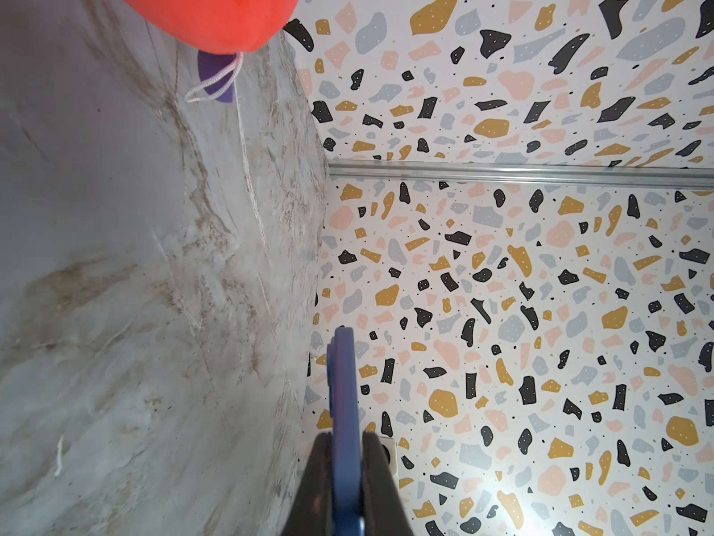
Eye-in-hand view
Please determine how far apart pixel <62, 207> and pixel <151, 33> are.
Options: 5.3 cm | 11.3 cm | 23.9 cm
11.3 cm
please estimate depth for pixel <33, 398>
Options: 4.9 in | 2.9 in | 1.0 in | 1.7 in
4.9 in
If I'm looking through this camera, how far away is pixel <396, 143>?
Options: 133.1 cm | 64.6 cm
64.6 cm
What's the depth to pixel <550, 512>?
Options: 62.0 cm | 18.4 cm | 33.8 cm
62.0 cm
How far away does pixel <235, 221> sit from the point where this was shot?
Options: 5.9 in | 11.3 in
11.3 in
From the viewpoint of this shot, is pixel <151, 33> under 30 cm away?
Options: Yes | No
Yes
